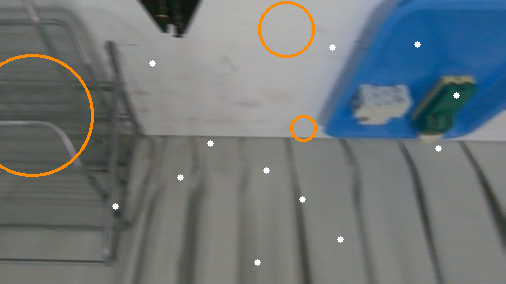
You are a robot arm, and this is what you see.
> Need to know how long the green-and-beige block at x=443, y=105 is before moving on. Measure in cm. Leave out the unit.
12.3
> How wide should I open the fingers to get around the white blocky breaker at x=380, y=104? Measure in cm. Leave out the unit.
8.7
